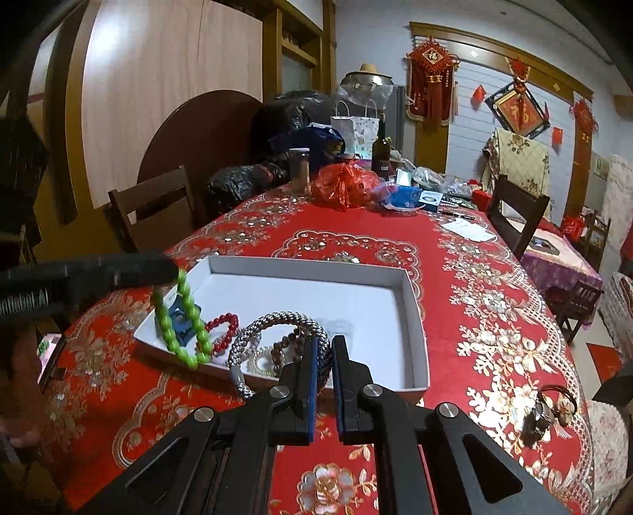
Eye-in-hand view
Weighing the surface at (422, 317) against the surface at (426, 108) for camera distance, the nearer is the surface at (422, 317).
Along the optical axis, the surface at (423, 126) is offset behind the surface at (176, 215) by 1198 mm.
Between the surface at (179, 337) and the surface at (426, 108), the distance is 2837 mm.
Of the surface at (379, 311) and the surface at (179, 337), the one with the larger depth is the surface at (379, 311).
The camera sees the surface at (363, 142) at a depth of 980 mm.
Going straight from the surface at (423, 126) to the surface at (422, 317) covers 2647 mm.
